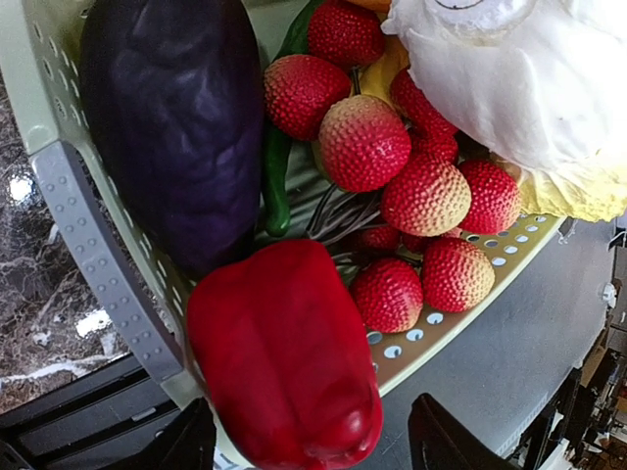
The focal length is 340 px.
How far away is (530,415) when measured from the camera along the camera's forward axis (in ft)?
1.443

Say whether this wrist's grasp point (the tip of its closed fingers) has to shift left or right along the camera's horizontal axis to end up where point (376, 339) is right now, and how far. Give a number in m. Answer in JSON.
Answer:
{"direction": "right", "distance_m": 0.034}

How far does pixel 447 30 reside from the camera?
0.198ft

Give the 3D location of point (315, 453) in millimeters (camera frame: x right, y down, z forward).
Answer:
(3, 61, 81)

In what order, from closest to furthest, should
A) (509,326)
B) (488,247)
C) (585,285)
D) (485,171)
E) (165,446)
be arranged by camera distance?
(165,446) < (485,171) < (488,247) < (509,326) < (585,285)

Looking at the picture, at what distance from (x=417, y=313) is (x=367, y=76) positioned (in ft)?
0.380

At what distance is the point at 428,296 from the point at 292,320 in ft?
0.268

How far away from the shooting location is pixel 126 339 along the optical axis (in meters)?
0.087

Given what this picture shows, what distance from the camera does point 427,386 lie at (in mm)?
276

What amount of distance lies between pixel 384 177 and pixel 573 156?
0.072 m

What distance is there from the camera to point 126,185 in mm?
110

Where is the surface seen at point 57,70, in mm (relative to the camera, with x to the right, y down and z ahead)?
(-84, -56, 83)

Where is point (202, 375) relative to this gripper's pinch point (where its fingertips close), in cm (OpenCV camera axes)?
(-3.8, -0.6, 1.4)

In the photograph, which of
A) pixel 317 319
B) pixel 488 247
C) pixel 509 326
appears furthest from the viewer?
pixel 509 326

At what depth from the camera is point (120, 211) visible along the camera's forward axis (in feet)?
0.365

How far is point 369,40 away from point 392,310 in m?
0.120

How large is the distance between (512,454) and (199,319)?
67.1 cm

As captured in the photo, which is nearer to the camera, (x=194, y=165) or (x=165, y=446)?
(x=165, y=446)

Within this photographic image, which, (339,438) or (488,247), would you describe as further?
(488,247)

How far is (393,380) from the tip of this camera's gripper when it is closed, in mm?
62

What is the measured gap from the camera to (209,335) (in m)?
0.108

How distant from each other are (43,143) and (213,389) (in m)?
0.090

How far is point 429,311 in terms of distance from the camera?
0.162 metres

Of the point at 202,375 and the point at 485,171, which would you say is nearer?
the point at 202,375

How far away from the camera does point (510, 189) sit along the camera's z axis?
5.33 inches

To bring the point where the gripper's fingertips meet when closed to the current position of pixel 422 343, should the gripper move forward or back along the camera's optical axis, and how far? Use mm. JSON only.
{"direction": "forward", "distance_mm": 59}

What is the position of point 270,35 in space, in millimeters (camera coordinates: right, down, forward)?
(-19, -114, 168)
